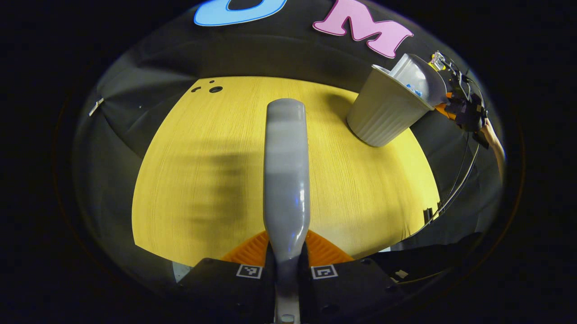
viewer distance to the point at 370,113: 33 cm
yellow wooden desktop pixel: 203,180
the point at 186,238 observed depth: 21 cm
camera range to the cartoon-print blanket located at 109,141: not in the image
